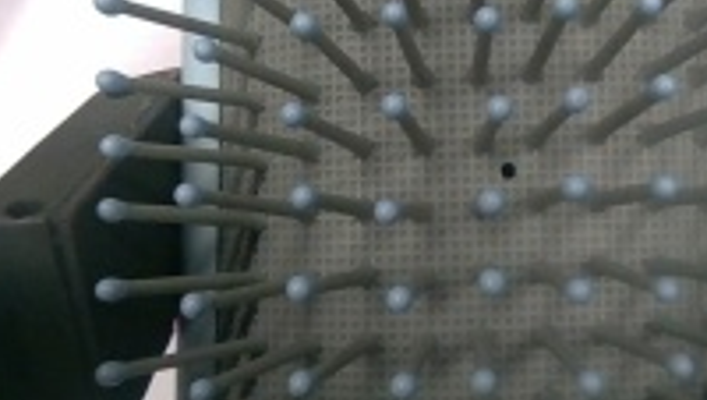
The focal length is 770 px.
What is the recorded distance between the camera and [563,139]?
90 mm

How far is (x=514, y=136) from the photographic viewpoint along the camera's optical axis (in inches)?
3.55

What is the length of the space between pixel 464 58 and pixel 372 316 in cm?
3.3

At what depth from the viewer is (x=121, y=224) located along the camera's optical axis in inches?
3.24

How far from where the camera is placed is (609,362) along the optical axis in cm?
8.7

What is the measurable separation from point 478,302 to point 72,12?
0.12m

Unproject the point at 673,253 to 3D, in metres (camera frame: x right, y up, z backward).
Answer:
(0.039, -0.006, -0.089)

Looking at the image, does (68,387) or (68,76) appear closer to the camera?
(68,387)

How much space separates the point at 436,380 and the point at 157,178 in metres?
0.04

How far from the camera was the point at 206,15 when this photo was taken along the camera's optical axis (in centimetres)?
9.6

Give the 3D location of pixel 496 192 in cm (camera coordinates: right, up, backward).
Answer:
(1.7, 0.1, -8.9)

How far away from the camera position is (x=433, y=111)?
9.2 cm

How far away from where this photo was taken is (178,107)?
0.306ft

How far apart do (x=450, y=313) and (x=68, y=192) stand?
4.3 centimetres

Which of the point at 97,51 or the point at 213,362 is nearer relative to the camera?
the point at 213,362

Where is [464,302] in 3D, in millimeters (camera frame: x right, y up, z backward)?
(13, -12, -90)

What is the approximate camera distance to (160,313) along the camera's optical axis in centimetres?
9.0

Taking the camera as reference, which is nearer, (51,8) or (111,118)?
(111,118)

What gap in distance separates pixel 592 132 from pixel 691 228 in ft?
0.06

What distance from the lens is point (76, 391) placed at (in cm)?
8.0

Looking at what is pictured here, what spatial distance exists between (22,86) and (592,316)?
5.22 inches
